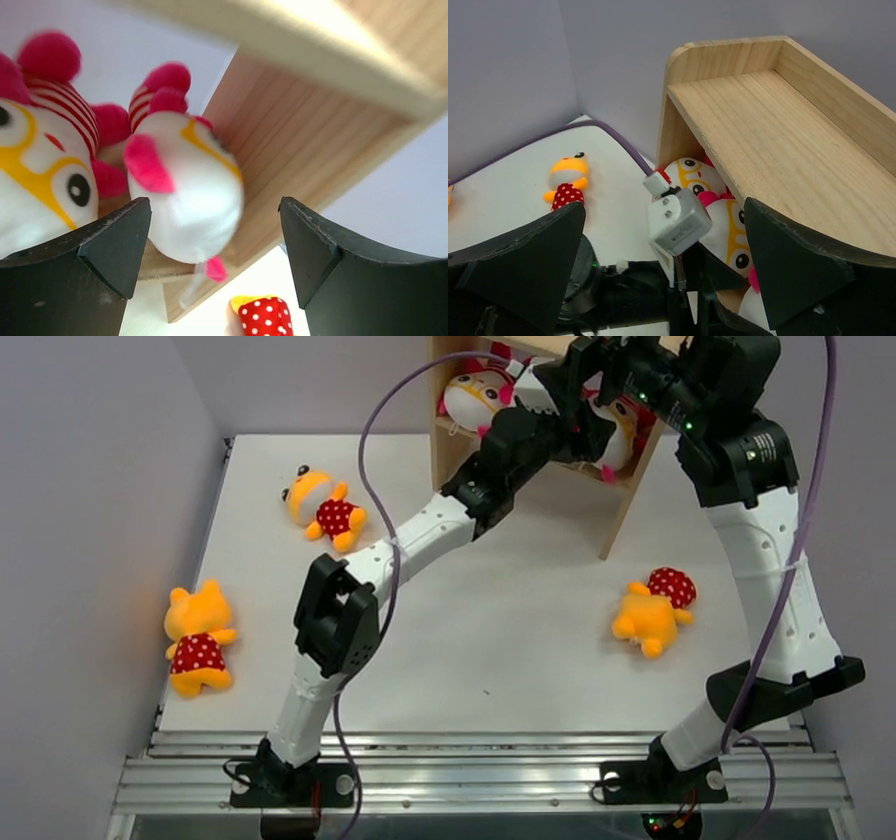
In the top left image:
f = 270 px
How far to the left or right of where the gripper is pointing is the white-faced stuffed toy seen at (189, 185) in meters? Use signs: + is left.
0.016

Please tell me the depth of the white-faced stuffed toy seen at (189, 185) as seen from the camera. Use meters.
0.163

